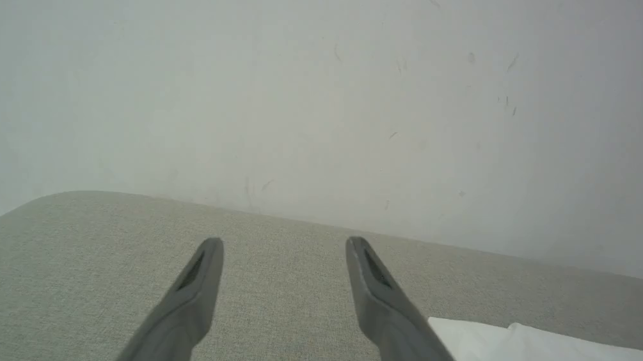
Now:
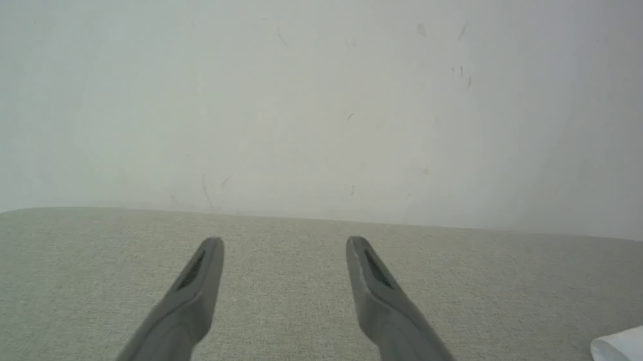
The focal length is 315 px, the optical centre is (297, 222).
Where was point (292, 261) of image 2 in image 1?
[332, 265]
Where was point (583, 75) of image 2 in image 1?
[627, 116]
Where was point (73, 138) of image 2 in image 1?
[133, 131]
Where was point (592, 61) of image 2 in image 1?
[637, 104]
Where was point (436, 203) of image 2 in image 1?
[467, 226]
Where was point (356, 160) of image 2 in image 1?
[394, 177]
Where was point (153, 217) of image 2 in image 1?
[203, 211]
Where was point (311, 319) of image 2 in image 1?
[350, 319]
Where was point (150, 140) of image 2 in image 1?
[202, 139]
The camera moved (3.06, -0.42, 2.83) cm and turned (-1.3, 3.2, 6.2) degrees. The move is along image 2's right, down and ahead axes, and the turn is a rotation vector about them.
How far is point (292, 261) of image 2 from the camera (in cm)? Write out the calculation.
Same point in image 1: (332, 265)
Lens distortion: small
With the camera's turn undone = (332, 265) rotated by (1.3, -3.2, -6.2) degrees = (318, 255)
Shift in x = 318 − 292 = 26 px
Pixels from centre = 318 − 297 = 21 px
Depth = (focal length × move right − pixels from centre × move ahead) / shift = (315 × 3.06 − 21 × 2.83) / 26 = (963.9 − 59.43) / 26 = 904.47 / 26 = 34.8 cm
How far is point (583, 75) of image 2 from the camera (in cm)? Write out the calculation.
Same point in image 1: (627, 116)
Lens distortion: too large to triangulate
Depth by eye ≈ 50.6 cm
